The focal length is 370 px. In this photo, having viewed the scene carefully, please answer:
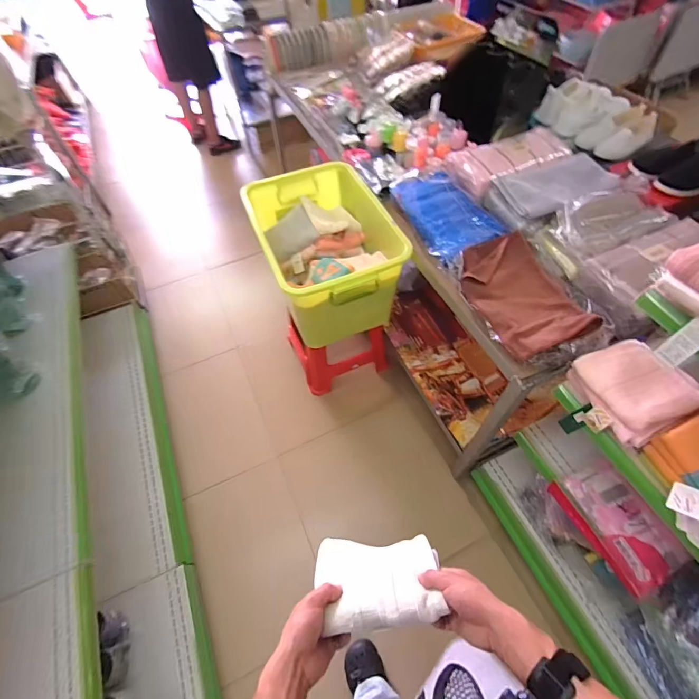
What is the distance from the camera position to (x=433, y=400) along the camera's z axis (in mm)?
1324

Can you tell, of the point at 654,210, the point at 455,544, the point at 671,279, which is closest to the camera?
the point at 671,279

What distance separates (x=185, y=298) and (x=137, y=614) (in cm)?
124.4

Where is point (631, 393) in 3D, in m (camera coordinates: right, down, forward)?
(0.555, 0.087, 0.733)

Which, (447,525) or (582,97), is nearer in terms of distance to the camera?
(582,97)

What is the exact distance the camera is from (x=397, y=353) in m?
1.439

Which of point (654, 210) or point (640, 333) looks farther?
point (654, 210)

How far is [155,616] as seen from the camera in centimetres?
103.8

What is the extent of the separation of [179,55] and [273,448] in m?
2.324

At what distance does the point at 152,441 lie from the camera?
4.461 ft

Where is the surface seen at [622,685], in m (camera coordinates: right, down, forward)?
(0.713, 0.878, 0.975)

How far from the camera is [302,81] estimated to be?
162.4 cm

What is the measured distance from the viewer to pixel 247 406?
159.3 centimetres

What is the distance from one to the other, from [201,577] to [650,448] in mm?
1349

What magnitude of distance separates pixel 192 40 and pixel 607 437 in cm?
278.0

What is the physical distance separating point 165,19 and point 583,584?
3.148m

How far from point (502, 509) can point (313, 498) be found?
67.1 cm

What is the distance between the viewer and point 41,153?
1267 mm

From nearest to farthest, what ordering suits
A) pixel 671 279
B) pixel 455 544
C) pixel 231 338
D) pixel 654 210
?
pixel 671 279
pixel 654 210
pixel 455 544
pixel 231 338

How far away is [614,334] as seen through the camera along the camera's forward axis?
85.5 centimetres

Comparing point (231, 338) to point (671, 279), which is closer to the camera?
point (671, 279)

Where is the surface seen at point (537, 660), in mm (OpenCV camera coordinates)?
(201, 332, 397)

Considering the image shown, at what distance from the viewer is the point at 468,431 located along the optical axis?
48.50 inches
